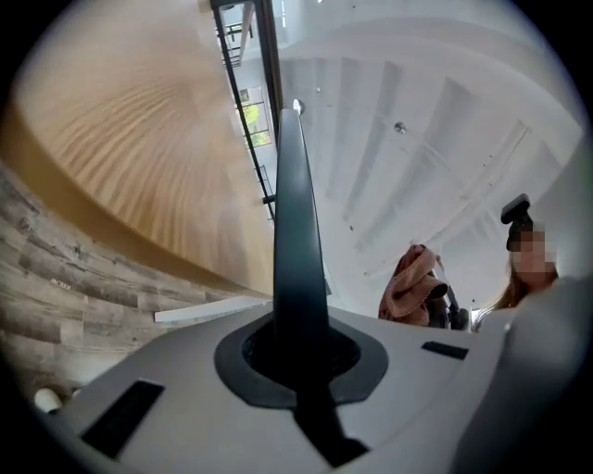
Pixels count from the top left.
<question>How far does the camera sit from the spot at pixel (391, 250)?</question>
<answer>11.5ft</answer>
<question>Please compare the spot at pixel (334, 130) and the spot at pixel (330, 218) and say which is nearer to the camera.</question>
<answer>the spot at pixel (334, 130)</answer>
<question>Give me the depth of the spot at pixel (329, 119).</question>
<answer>14.3ft</answer>
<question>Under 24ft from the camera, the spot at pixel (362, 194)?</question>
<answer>yes</answer>
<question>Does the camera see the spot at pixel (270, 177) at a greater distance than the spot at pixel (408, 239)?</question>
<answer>yes</answer>
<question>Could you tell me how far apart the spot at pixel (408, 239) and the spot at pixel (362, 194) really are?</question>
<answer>6.7ft</answer>
